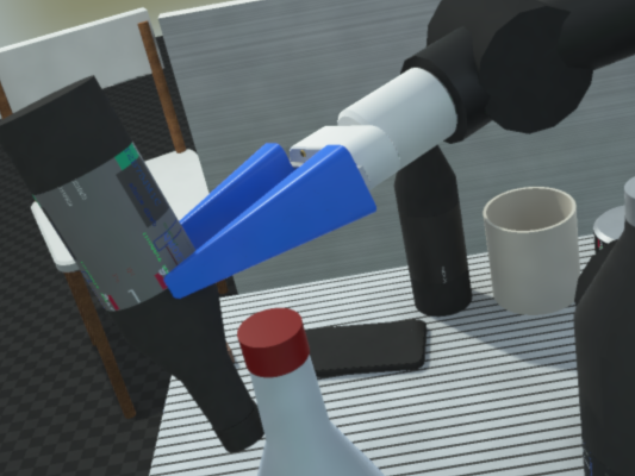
Along the camera's viewing axis, the spot at pixel [404, 359] is 84.9 cm out.
The range from the camera to the spot at pixel [293, 346] is 40.7 cm.
The z-distance from the camera to the spot at pixel [386, 142] is 54.2 cm.
Relative to the camera, the spot at pixel [306, 452] sits at a depth of 43.2 cm.
In this photo, of the spot at pixel [109, 220] and the spot at pixel [309, 25], the more distant one is the spot at pixel [309, 25].
The Euclidean distance from the spot at pixel [109, 220] to the spot at pixel [386, 142] measures 16.6 cm.
The real-world distance between the spot at pixel [306, 452] and the spot at pixel [309, 25] is approximately 82.8 cm.
